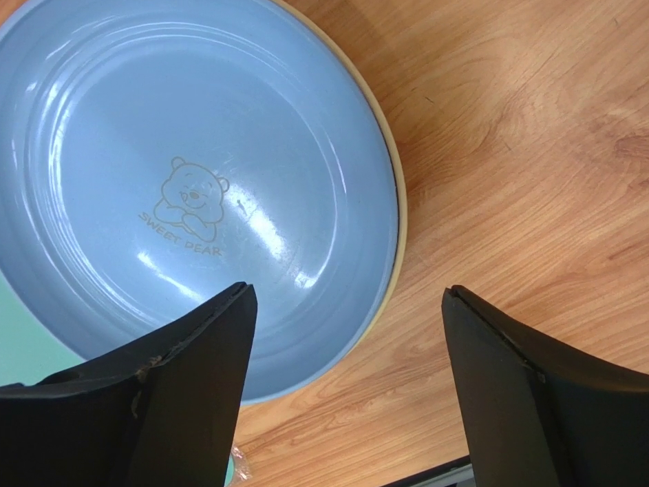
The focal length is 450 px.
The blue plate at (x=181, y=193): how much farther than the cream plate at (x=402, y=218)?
3.9 cm.
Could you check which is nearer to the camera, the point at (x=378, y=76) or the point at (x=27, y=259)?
The point at (x=378, y=76).
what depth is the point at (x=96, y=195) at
22.7 cm.
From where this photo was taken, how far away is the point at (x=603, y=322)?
20.4 cm.
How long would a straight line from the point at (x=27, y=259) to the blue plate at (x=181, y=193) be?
8.7 cm.
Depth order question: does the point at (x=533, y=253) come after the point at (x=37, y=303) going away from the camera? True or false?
False.
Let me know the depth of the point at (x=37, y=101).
20.6 cm.
